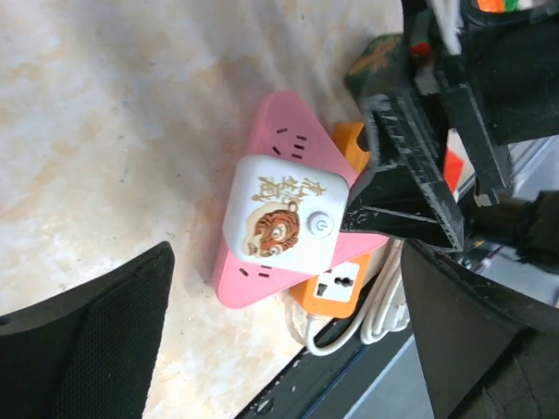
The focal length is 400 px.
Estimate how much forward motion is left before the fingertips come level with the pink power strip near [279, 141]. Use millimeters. ~116 millimeters.
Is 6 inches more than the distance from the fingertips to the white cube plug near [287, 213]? Yes.
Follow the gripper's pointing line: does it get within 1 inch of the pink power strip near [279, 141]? No.
